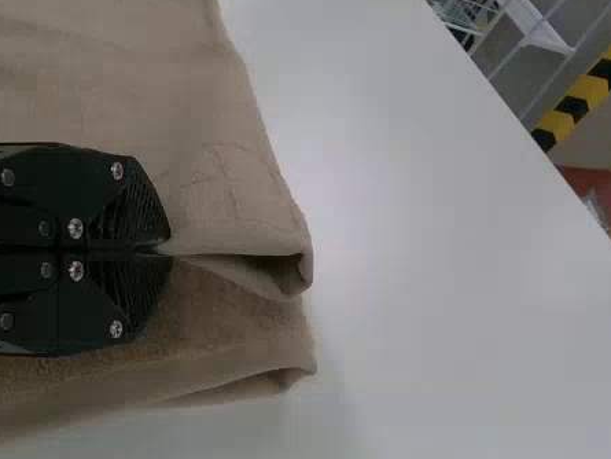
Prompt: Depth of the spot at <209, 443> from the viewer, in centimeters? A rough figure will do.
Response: 24 centimeters

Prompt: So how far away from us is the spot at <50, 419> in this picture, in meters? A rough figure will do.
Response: 0.21 meters

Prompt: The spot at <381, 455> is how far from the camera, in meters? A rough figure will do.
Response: 0.27 meters

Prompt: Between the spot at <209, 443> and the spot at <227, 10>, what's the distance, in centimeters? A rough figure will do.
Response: 37 centimeters

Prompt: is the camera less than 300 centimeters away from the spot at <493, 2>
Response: yep

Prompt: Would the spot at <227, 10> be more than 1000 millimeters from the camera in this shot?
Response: nope

